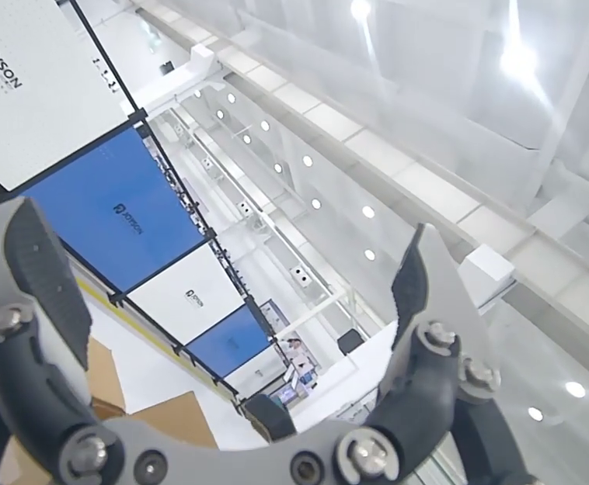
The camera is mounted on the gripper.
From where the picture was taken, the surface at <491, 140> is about 5.31m away.
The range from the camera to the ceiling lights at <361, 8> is 5.31m.
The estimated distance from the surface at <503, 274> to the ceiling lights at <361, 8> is 4.15m.
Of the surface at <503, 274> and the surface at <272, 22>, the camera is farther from the surface at <272, 22>.
